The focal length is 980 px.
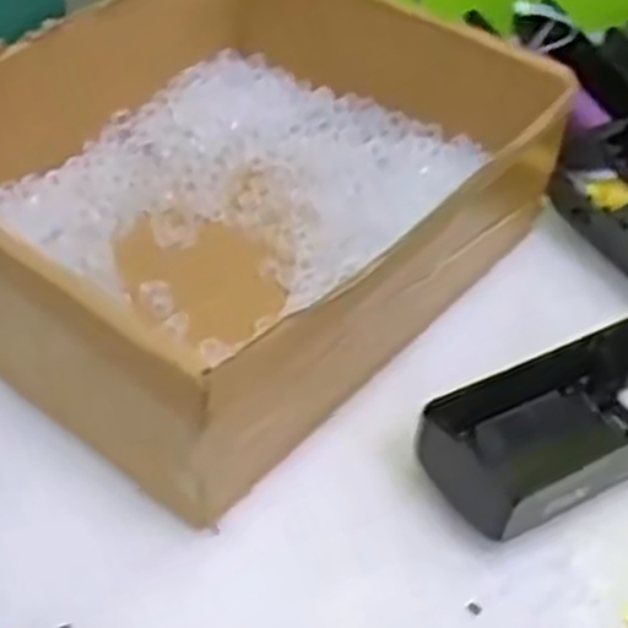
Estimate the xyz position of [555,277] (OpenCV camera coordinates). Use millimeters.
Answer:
(96, -14, 401)

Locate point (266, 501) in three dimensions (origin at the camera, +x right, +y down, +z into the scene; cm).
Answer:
(-1.5, 6.0, 31.2)

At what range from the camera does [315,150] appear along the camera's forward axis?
43.1 cm

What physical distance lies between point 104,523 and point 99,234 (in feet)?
0.425

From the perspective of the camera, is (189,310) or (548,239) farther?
(548,239)

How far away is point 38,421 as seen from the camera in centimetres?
32.7

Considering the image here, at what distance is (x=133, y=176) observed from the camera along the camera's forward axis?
0.412 m

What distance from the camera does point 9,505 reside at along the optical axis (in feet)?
0.992

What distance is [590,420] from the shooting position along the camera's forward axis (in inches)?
13.64

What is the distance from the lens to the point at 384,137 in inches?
16.73

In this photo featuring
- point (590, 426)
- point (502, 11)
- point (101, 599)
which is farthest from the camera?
point (502, 11)

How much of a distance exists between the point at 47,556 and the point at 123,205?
16.0cm

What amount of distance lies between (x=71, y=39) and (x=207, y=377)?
0.191 metres

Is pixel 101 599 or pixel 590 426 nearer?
pixel 101 599

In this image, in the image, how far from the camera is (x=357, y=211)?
39.9 cm

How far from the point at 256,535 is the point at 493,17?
0.307m

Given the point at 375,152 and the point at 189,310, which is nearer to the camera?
the point at 189,310

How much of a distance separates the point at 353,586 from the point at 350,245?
0.143 metres

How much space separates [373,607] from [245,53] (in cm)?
26.9

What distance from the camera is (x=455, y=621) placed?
0.289 meters

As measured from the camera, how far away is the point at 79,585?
0.286 meters

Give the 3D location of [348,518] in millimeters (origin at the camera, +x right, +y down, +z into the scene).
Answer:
(11, 64, 307)

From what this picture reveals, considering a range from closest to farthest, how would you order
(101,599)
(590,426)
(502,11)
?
1. (101,599)
2. (590,426)
3. (502,11)
